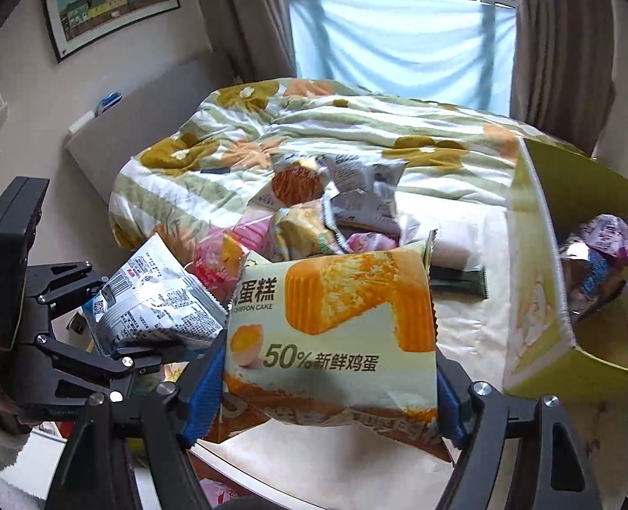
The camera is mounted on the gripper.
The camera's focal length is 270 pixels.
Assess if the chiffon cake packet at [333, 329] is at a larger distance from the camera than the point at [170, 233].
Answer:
no
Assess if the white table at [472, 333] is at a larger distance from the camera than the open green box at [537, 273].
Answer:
yes
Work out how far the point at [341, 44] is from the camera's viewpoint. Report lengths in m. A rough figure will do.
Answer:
approx. 1.19 m
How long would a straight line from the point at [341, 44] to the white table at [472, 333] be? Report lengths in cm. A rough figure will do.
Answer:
approx. 161 cm
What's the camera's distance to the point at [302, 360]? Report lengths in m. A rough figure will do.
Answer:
approx. 0.08 m
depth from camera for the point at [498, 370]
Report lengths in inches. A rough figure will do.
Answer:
approx. 8 in
